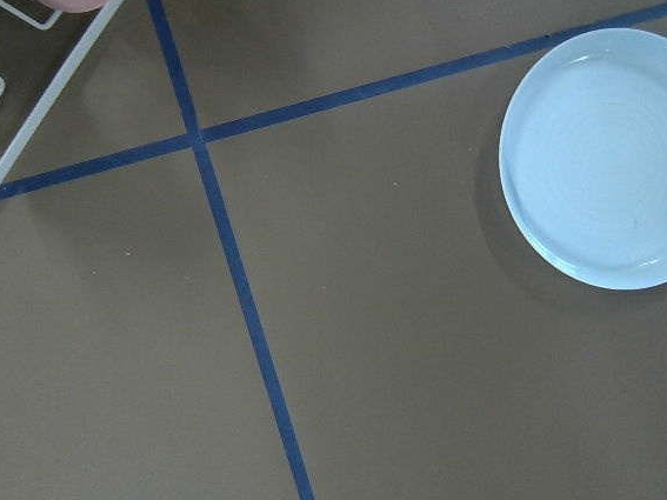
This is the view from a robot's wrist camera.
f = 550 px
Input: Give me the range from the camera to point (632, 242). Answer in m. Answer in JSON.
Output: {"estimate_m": 0.406}
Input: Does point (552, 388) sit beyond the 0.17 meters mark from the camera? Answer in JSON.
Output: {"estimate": true}
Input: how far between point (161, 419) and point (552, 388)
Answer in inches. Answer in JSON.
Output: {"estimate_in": 11.1}
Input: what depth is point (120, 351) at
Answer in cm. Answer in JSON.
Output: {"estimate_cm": 37.3}
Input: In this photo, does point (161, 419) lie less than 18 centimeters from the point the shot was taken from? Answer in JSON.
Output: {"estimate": false}
